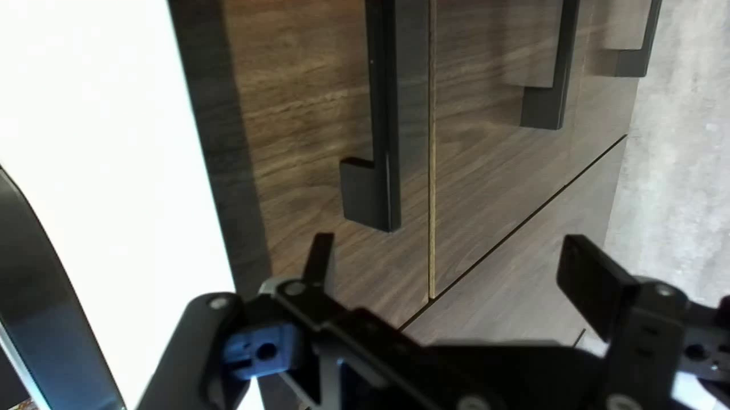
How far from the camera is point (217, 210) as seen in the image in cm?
17.3

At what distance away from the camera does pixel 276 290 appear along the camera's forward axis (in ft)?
0.376

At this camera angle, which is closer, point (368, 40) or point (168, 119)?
point (168, 119)

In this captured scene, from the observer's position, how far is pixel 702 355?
0.371ft

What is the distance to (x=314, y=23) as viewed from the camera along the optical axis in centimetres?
18.6

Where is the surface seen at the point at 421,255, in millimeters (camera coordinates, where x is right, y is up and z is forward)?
(39, -36, 305)

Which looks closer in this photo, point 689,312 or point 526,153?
point 689,312

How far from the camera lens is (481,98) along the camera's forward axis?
31.2 cm

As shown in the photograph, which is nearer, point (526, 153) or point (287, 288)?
point (287, 288)

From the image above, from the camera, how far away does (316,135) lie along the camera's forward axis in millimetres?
203

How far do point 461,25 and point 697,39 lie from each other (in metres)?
0.635

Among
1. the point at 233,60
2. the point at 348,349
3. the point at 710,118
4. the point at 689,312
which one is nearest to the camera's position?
the point at 348,349

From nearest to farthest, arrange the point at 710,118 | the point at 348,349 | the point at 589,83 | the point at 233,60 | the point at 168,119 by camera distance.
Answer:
the point at 348,349 → the point at 168,119 → the point at 233,60 → the point at 589,83 → the point at 710,118

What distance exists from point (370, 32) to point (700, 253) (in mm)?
860

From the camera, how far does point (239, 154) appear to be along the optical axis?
0.572 feet

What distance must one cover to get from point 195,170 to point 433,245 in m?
0.203

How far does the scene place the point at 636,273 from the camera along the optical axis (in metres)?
0.855

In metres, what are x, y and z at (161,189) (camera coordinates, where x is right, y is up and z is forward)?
(-0.073, 0.006, 0.148)

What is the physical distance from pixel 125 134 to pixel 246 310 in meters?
0.074

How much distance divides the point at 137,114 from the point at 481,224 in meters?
0.295

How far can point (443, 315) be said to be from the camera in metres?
0.359

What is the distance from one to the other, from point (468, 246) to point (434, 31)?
0.603 feet

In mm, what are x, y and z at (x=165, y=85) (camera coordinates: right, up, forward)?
(-65, 39, 134)
